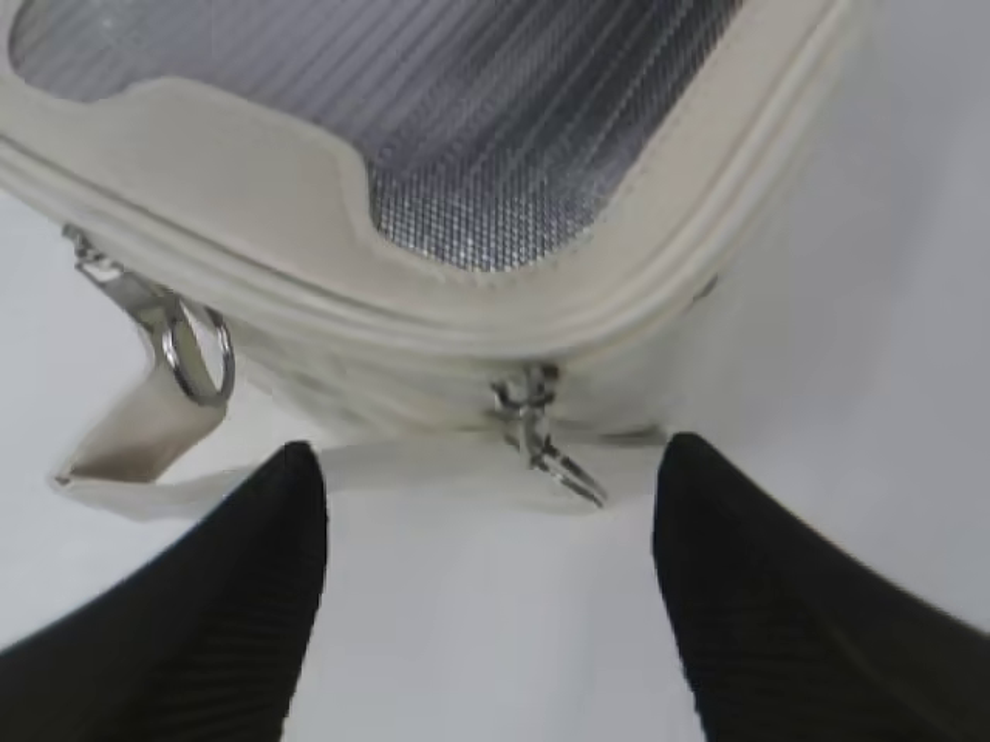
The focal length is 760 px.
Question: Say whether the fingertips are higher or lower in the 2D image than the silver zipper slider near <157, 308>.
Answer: The fingertips are lower in the 2D image.

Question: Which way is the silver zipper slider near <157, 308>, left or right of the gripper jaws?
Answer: The silver zipper slider near <157, 308>? left.

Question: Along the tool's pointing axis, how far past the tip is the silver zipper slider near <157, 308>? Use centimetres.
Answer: Roughly 5.5 cm ahead of the tips.

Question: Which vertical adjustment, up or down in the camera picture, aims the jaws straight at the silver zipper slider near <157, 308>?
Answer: Nudge it up.

